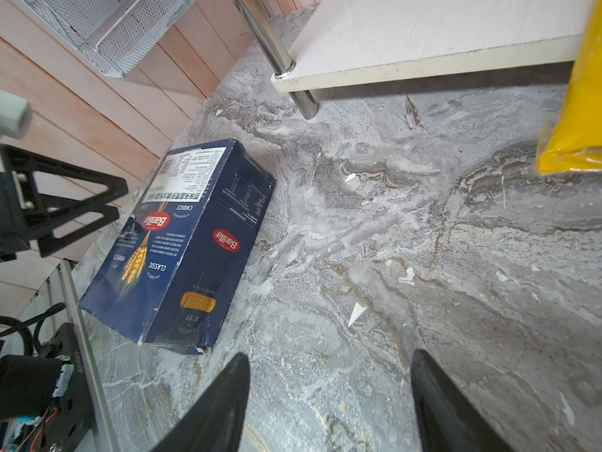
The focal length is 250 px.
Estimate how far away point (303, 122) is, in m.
0.36
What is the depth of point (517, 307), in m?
0.16
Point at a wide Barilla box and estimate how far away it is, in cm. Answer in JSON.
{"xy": [160, 292], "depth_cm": 21.2}
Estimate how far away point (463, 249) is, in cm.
18.6
